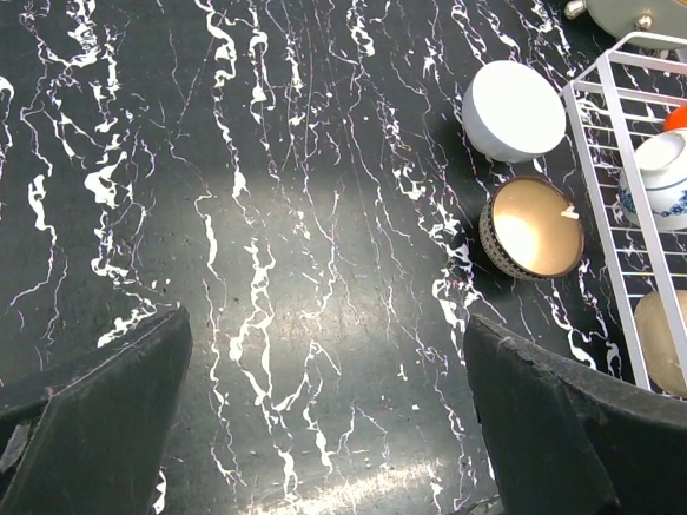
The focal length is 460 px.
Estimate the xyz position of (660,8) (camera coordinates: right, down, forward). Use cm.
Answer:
(42.3, -33.2, 62.4)

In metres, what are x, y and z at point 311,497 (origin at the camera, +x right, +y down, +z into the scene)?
(-0.027, 0.205, 0.389)

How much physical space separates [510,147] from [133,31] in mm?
413

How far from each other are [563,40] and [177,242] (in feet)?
2.003

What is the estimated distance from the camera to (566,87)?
56.6cm

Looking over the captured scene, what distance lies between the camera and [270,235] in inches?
17.67

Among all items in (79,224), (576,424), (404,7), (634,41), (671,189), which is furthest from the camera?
(634,41)

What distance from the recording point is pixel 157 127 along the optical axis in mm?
448

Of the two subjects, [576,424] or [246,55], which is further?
[246,55]

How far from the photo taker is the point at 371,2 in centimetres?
58.3

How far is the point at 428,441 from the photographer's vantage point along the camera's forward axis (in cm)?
43.3

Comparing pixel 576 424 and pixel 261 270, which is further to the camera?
pixel 261 270

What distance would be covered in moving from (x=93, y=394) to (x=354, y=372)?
36.1 centimetres

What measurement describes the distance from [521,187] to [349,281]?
210 millimetres

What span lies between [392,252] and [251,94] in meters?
0.226

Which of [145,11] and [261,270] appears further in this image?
[145,11]

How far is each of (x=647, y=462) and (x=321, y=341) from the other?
375 mm

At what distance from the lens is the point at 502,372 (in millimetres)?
117

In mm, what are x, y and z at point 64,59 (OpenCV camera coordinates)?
(-274, -194, 441)

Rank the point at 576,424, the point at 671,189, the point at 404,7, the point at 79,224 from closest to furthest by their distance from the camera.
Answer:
1. the point at 576,424
2. the point at 79,224
3. the point at 671,189
4. the point at 404,7

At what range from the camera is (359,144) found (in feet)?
1.678

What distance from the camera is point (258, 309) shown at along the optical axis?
1.390 feet

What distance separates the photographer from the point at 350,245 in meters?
0.471
